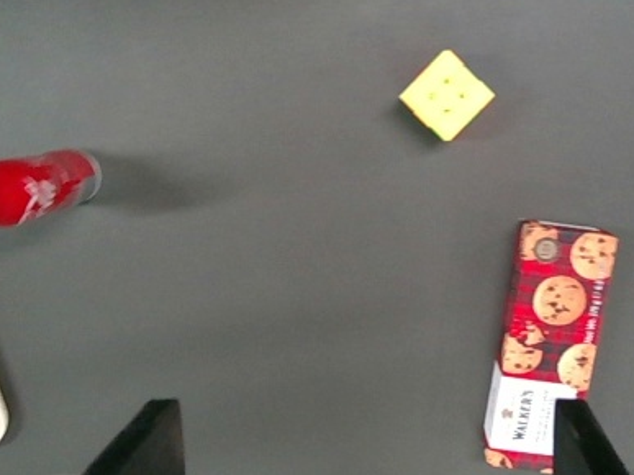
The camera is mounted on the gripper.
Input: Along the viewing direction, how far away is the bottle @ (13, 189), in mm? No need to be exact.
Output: From the viewpoint of this photo, the bottle @ (13, 189) is 506 millimeters away.
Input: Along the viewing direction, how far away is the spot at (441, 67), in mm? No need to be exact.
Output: From the viewpoint of this photo, the spot at (441, 67) is 521 millimeters away.
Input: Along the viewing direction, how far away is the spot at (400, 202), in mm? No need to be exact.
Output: From the viewpoint of this photo, the spot at (400, 202) is 602 millimeters away.
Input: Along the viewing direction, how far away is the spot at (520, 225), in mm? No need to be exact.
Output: From the viewpoint of this photo, the spot at (520, 225) is 594 millimeters away.
